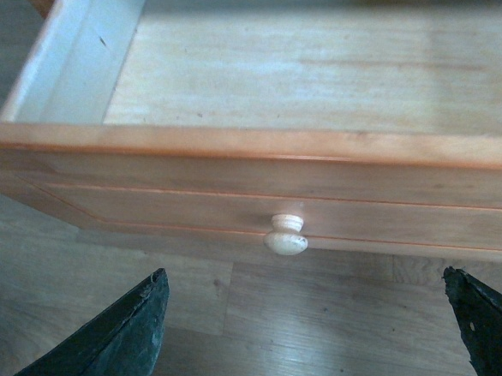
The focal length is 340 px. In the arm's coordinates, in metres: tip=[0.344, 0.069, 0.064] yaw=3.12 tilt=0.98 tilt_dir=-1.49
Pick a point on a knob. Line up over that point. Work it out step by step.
Knob: pixel (284, 240)
Spot straight below the gripper: (320, 347)
Error right in the picture ≈ -0.013 m
Error up in the picture ≈ 0.037 m
Picture right, in the arm's axes = (cos(yaw), sin(yaw)) = (cos(3.12), sin(3.12)) = (-1.000, 0.022)
Picture up, in the arm's axes = (-sin(yaw), cos(yaw)) = (-0.022, -1.000)
Move = error right × picture right + error up × picture up = -0.013 × (-1.000, 0.022) + 0.037 × (-0.022, -1.000) = (0.012, -0.037) m
New position = tip + move = (0.344, 0.069) + (0.012, -0.037) = (0.356, 0.032) m
Length of the move = √(0.012² + (-0.037)²) = 0.039 m
Lined up before the move (within 0.02 m)? 0.039 ≥ 0.02, so no
